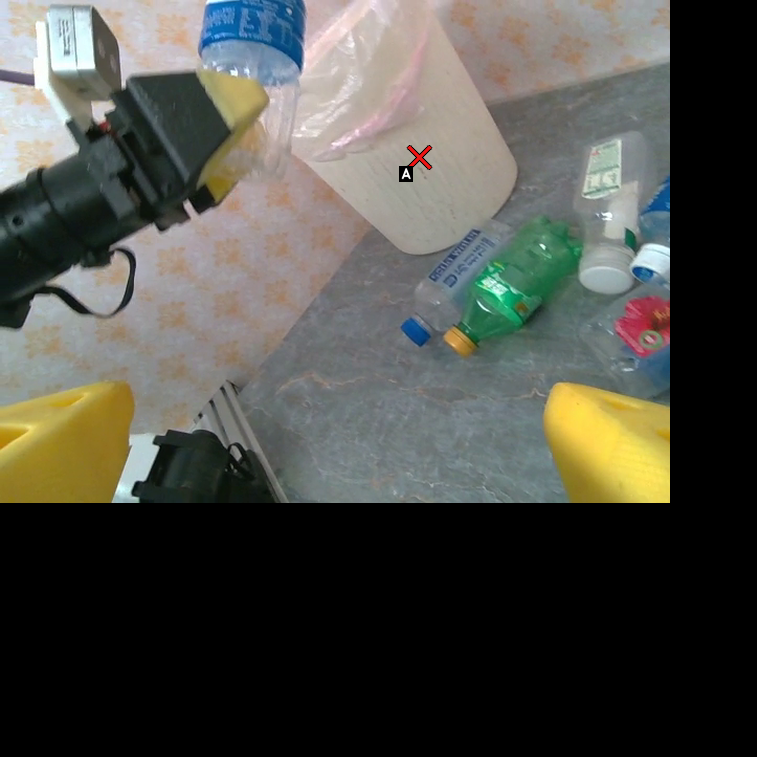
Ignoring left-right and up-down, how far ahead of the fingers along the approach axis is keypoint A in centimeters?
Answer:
roughly 40.8 cm
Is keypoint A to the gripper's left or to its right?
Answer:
right
